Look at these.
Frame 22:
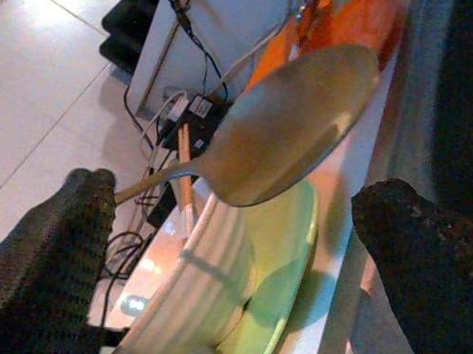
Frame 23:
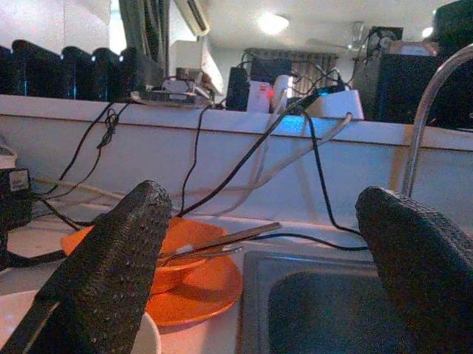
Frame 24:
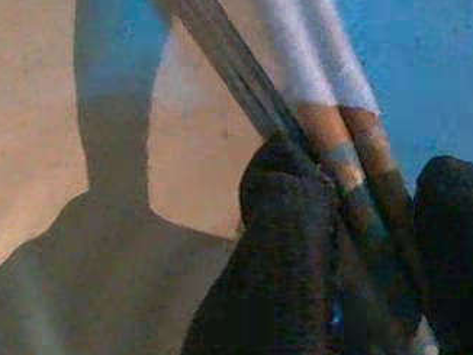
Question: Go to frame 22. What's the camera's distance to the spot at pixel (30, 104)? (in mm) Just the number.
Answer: 788

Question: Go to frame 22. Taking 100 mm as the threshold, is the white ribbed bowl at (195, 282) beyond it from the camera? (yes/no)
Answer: yes

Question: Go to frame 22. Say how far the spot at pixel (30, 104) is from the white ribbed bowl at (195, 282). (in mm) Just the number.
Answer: 751

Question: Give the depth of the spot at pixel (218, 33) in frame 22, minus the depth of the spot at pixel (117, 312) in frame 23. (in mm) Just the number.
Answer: 523

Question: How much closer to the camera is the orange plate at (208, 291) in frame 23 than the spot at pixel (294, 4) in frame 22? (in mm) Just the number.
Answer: 123

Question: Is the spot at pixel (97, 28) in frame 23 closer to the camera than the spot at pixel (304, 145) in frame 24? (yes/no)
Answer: no

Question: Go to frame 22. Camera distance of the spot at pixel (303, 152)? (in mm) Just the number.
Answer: 134

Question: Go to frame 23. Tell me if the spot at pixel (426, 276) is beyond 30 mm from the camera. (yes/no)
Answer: yes

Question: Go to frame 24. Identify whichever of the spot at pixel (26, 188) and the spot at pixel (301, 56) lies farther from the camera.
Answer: spot at pixel (26, 188)

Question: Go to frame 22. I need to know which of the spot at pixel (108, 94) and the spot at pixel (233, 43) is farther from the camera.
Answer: spot at pixel (108, 94)

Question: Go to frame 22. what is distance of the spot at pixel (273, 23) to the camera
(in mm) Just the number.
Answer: 530

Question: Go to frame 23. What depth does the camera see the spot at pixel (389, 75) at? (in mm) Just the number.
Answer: 587

